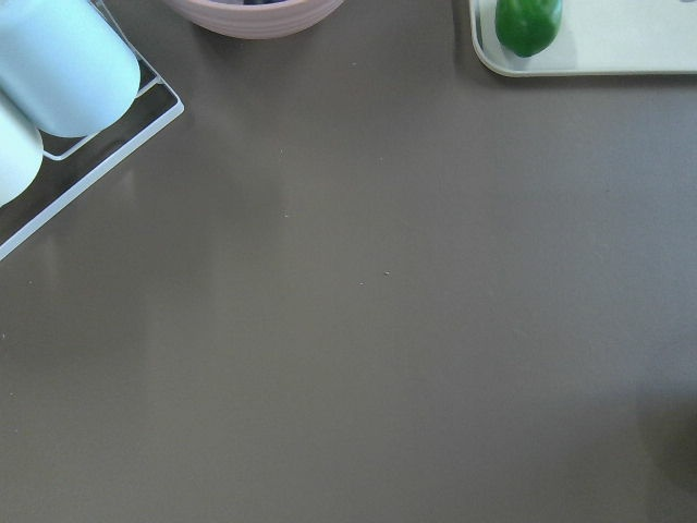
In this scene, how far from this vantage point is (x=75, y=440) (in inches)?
13.93

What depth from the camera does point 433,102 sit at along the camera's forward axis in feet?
1.350

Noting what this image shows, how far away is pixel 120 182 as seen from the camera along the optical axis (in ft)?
1.238

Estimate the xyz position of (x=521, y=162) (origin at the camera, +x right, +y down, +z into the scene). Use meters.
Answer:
(0.141, -0.083, 0.414)

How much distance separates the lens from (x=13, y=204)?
0.365 m

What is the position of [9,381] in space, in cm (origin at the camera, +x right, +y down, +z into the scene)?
(-23.8, 8.2, 35.3)

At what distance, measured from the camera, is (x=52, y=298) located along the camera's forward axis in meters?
0.363

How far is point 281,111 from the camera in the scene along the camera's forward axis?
0.397m

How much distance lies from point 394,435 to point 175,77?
31.9cm

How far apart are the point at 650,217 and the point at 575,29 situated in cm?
17.1

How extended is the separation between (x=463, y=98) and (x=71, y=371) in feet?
1.193

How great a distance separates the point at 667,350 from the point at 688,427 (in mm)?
63

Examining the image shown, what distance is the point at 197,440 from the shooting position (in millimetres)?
363

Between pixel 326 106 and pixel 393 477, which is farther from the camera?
pixel 326 106

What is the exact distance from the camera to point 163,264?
0.374 metres

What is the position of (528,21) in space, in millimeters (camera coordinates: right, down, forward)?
(135, -183, 380)

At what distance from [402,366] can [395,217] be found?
115mm

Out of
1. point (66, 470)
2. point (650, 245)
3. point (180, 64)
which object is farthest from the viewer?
point (650, 245)

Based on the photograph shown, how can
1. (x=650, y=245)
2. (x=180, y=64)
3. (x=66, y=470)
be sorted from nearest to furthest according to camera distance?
1. (x=66, y=470)
2. (x=180, y=64)
3. (x=650, y=245)

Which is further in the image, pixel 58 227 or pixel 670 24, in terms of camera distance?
pixel 670 24

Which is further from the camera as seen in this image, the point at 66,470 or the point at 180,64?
the point at 180,64

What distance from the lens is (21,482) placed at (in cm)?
34.7

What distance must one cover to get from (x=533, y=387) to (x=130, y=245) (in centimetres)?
32.4
